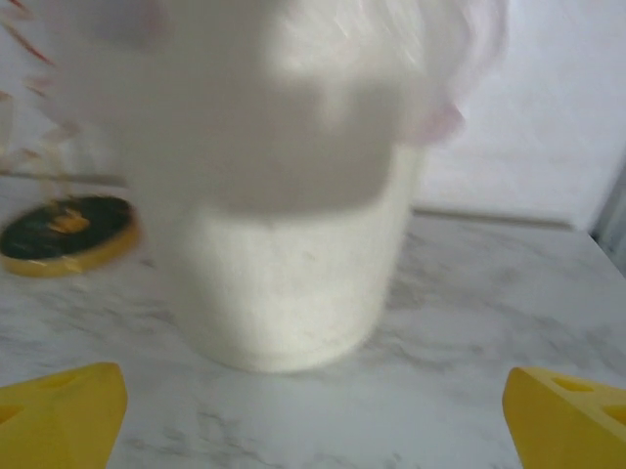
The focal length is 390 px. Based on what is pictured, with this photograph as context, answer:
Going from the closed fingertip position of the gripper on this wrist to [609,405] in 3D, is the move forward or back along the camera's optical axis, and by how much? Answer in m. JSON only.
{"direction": "back", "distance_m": 0.023}

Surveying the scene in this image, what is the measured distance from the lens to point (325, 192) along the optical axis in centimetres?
22.5

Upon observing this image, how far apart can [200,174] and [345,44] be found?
4.20 inches

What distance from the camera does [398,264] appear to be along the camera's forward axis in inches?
17.51

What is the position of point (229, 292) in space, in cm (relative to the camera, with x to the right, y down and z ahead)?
(-6.0, 4.0, 27.8)

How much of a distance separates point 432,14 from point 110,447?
0.664ft

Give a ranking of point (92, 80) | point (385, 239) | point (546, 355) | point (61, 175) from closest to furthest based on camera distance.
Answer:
1. point (92, 80)
2. point (385, 239)
3. point (546, 355)
4. point (61, 175)

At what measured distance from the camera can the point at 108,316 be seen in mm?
364

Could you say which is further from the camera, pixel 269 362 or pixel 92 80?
pixel 269 362

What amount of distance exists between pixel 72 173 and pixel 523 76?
0.664m

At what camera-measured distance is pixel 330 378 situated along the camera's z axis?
1.032ft

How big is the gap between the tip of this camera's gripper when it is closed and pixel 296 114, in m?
0.135

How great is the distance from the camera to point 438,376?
1.047ft

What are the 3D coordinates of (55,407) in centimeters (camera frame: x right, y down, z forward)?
(-4.8, 3.2, 7.0)

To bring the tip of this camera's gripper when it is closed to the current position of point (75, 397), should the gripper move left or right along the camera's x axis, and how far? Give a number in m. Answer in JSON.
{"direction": "left", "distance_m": 0.048}

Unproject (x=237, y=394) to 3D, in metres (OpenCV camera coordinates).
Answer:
(-0.059, 0.123, 0.300)

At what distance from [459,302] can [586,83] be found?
307 mm

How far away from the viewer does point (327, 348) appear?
322 millimetres

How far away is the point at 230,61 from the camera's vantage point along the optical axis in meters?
0.174

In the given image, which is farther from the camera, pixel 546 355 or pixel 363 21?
pixel 546 355

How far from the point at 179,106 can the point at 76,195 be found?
406 mm

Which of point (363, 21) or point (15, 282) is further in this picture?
point (15, 282)

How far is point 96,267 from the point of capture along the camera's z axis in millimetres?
424

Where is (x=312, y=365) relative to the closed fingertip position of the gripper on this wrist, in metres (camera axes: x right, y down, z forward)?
(-0.001, 0.072, 0.231)

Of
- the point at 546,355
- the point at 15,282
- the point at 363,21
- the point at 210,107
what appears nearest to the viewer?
the point at 363,21

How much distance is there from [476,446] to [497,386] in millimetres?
60

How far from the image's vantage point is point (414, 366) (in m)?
0.326
